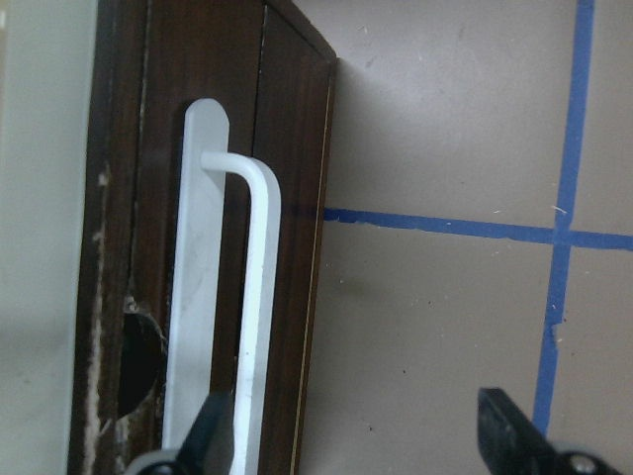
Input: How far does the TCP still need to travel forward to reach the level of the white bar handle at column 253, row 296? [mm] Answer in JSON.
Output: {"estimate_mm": 27}
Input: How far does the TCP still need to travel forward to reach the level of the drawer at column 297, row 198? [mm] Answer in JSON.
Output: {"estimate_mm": 143}
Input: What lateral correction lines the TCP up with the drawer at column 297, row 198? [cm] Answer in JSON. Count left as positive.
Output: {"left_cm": 2.6}
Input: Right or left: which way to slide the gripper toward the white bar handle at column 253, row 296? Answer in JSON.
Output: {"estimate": "left"}
